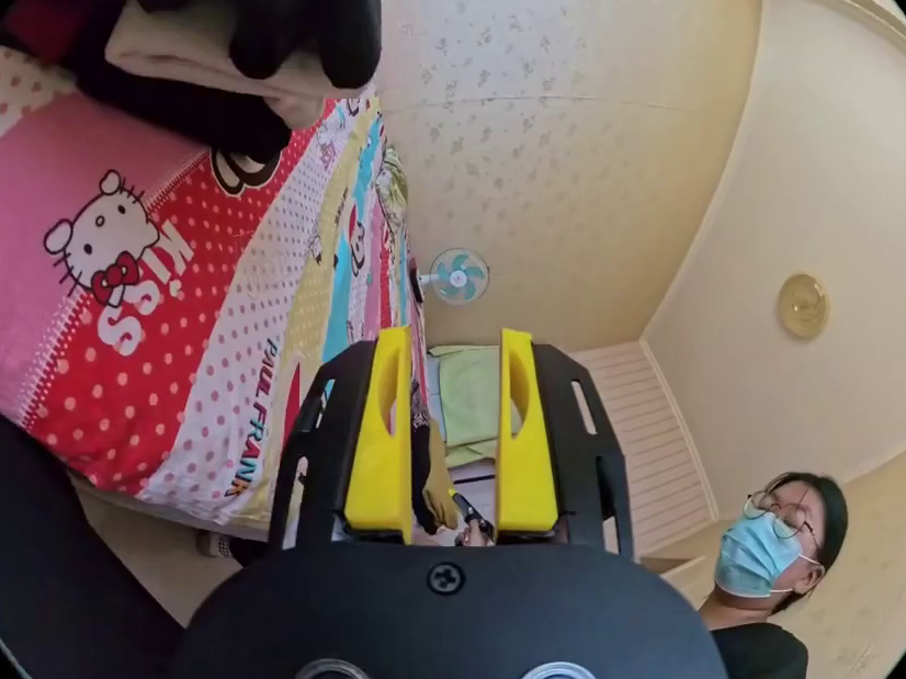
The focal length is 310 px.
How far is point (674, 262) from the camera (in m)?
2.661
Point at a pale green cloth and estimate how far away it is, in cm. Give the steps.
Pixel: (471, 397)
Endpoints: (463, 344), (463, 465)
Apparent size = 465 - 344 = 121 px
True size ~ 117.0 cm
Distance = focal length * true size / apparent size = 310 * 117.0 / 121 = 299.8 cm
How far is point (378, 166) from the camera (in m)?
1.363
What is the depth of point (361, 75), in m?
0.217
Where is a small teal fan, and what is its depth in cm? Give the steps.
Pixel: (457, 274)
Endpoints: (436, 258), (482, 295)
Apparent size = sqrt((482 - 436)**2 + (295 - 258)**2) = 59 px
True size ~ 40.6 cm
Distance = focal length * true size / apparent size = 310 * 40.6 / 59 = 213.3 cm
